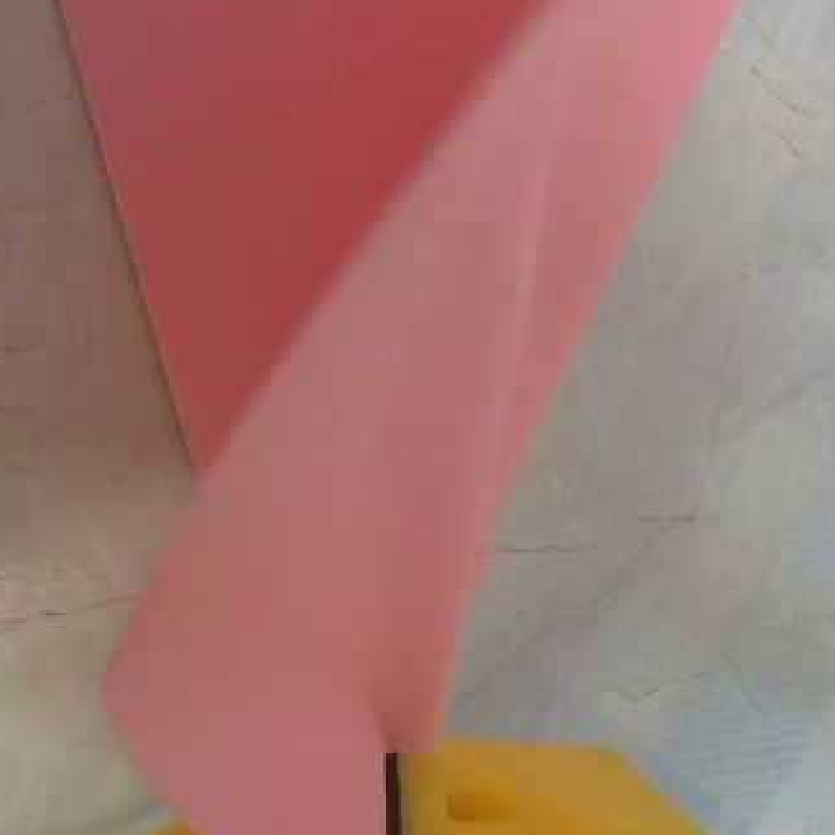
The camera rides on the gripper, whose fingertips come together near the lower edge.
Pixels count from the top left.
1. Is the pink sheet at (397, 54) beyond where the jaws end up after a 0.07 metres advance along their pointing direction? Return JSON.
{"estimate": false}
